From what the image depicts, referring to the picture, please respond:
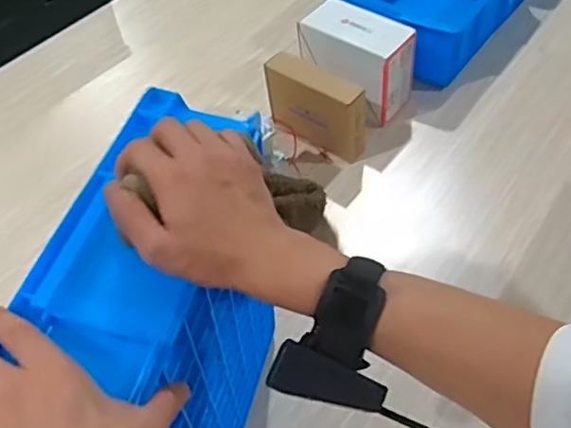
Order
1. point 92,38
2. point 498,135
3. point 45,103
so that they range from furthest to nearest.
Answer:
1. point 92,38
2. point 45,103
3. point 498,135

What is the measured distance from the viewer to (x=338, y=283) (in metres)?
0.341

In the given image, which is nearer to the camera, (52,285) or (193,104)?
(52,285)

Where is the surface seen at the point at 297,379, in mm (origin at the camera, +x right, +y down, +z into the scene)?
(8, 101, 358)

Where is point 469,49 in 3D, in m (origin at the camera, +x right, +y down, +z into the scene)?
(0.355, -0.318, 1.069)

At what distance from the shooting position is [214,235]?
361 millimetres

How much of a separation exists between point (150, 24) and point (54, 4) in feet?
0.736

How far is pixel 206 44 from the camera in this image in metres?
1.228

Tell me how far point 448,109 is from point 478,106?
0.199ft

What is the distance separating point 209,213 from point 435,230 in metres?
0.625

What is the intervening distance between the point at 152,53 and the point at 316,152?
1.528ft

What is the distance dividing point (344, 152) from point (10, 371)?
2.429ft

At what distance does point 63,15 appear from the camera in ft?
4.401

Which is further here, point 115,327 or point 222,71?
point 222,71

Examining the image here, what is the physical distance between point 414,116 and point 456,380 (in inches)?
31.55

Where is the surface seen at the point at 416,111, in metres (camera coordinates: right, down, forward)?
(0.249, -0.196, 1.069)

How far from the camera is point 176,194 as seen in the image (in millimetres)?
367

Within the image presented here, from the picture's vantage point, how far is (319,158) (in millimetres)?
1018

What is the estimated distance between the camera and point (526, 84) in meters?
1.071

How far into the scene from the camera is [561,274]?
829 mm

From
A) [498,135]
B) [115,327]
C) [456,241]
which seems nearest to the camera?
[115,327]

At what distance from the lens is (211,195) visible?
1.214 feet

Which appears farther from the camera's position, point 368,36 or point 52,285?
point 368,36
